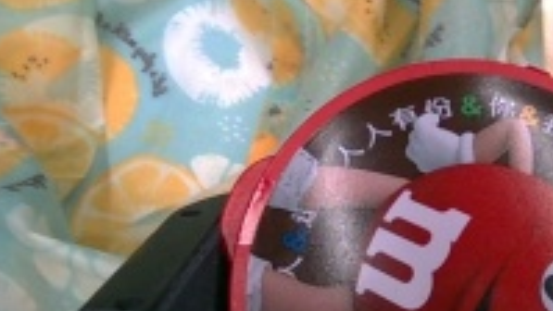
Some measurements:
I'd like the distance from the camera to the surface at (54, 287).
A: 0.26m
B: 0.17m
B
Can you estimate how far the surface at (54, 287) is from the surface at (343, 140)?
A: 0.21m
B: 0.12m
B
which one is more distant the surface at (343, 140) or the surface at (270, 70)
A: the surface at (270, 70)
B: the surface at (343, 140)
A
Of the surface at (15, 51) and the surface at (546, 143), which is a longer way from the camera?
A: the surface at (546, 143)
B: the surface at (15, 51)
B
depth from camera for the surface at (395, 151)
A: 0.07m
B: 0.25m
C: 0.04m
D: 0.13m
A
